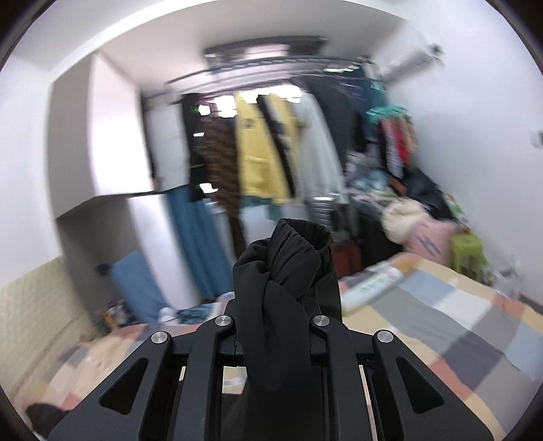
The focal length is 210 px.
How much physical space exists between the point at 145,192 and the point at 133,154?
30.6 centimetres

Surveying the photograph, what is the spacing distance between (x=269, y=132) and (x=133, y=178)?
98.0cm

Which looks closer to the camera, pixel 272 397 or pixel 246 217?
pixel 272 397

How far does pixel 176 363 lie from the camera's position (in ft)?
0.200

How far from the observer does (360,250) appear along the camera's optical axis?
5.650ft

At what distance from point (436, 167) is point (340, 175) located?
42.05 inches

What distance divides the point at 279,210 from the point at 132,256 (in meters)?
1.115

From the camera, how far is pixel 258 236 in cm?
217.9

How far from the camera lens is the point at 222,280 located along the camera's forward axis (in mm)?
2073

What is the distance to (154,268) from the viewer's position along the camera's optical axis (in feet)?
4.190

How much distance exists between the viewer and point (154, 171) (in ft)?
5.568

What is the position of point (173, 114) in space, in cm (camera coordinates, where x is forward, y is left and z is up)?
(169.0, 93.9, 109.9)

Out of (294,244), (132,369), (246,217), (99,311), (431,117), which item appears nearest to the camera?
(132,369)

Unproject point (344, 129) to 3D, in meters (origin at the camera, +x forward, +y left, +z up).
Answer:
(1.166, -0.482, 0.614)

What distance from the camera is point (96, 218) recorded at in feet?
3.637

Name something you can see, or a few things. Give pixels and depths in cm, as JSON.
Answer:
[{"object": "black sleeve cuff", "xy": [288, 261], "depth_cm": 10.4}]

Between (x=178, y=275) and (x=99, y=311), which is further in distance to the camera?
(x=178, y=275)

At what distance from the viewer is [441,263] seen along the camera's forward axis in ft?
3.680
